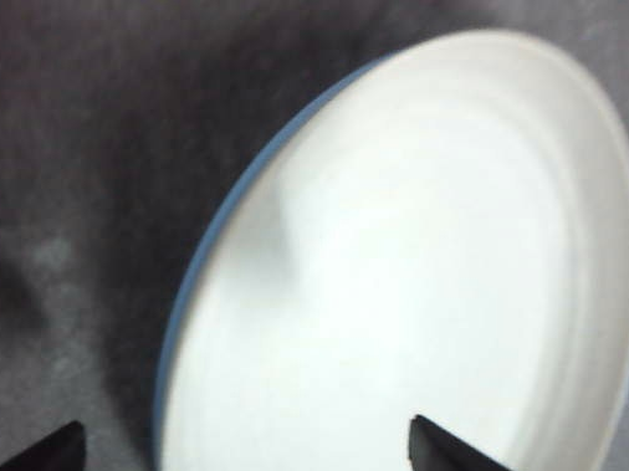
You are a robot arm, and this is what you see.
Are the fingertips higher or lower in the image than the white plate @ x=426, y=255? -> lower
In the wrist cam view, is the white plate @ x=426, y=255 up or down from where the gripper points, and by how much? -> up: 0.7 inches
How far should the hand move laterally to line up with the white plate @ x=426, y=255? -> right: 2.3 inches
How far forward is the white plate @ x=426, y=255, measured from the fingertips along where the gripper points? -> 3.0 inches
